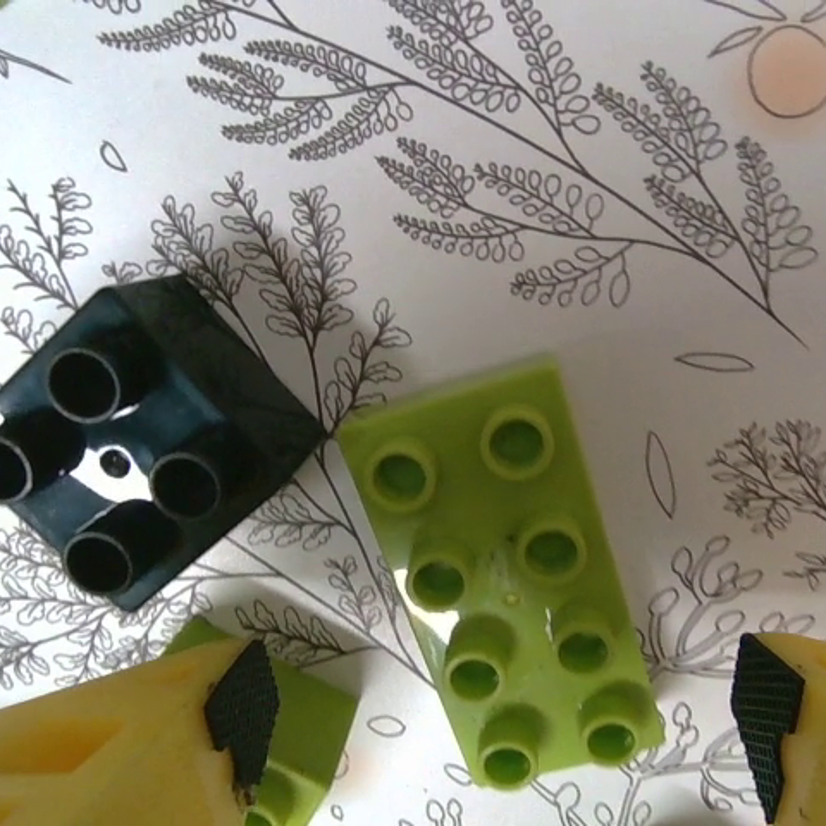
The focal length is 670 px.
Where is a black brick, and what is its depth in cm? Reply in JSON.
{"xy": [133, 439], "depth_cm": 8.2}
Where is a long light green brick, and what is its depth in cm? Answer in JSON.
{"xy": [513, 594], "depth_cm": 9.6}
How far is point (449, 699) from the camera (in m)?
0.101
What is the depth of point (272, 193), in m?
0.092
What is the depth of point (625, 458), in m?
0.101
